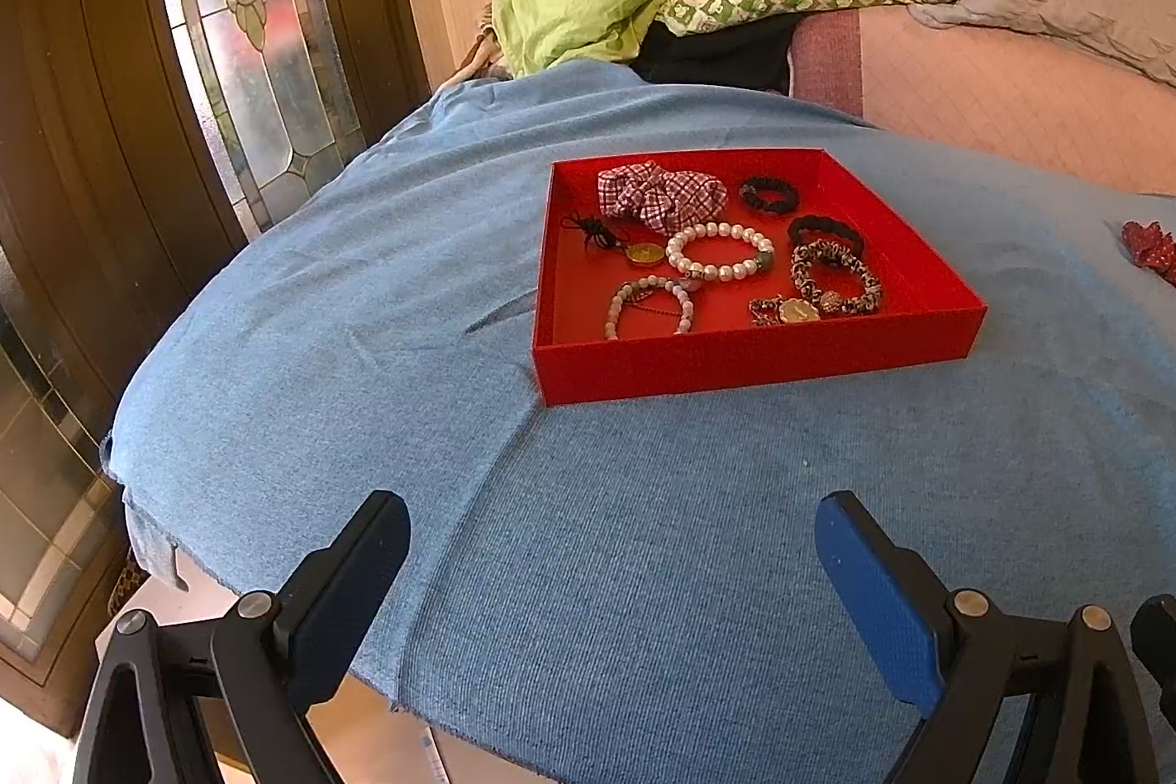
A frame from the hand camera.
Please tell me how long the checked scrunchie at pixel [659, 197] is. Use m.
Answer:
~0.094 m
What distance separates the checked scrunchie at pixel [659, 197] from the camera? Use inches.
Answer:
~13.3 in
